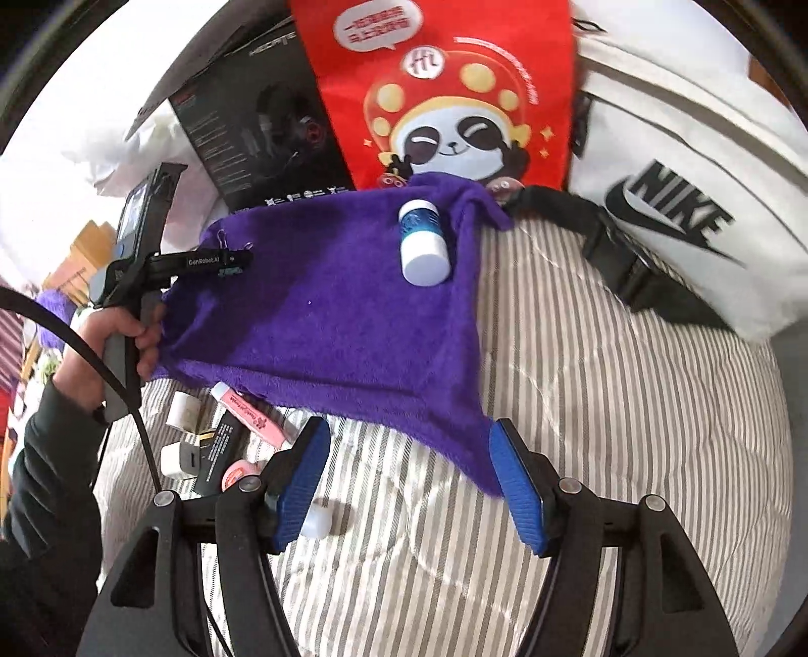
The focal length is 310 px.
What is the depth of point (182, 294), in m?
0.288
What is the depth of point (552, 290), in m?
0.226
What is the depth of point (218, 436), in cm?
19.6
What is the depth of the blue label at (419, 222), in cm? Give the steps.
Physical size ≈ 3.3 cm
Opposite edges: (399, 224), (439, 221)
Size in the image = √((439 − 399)² + (224 − 221)²) = 40 px
Distance from the camera = focal length × physical size ÷ size in the image = 310 × 3.3 ÷ 40 = 25.6 cm
